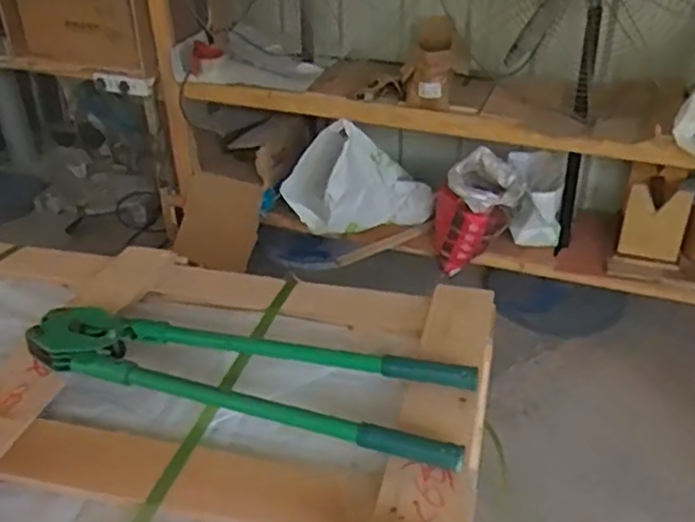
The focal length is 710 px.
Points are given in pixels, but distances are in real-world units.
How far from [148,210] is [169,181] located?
0.348 meters

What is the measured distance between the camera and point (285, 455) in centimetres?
76.6

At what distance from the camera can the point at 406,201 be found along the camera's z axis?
2.296m

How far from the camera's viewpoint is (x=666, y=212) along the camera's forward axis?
6.632 feet

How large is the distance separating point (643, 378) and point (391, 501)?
1527 mm

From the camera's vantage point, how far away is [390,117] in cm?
201.1

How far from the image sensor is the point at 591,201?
2389 mm

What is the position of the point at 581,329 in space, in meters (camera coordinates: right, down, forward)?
(0.739, 0.217, 2.255)

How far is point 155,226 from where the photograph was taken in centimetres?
268.8

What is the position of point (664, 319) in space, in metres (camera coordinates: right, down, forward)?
(0.967, 0.177, 2.177)

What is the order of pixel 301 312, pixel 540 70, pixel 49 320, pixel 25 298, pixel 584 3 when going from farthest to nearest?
1. pixel 540 70
2. pixel 584 3
3. pixel 25 298
4. pixel 301 312
5. pixel 49 320

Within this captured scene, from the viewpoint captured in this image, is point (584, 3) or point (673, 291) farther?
point (673, 291)

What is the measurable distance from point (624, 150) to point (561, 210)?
308mm

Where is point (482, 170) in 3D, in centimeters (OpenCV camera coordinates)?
(39.9, -26.6, 211.0)

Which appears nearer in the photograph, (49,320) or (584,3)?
(49,320)

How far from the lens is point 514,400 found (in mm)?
1916

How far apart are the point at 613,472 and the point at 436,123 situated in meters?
1.035

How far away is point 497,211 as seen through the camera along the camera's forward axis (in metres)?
2.044

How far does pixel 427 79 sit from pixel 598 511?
115.1 cm

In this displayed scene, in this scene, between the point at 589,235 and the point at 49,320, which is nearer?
the point at 49,320

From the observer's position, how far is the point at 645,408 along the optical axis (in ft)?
6.229

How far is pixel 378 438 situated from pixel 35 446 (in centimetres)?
36.3

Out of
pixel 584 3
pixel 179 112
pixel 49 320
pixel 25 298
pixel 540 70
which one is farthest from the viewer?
pixel 179 112
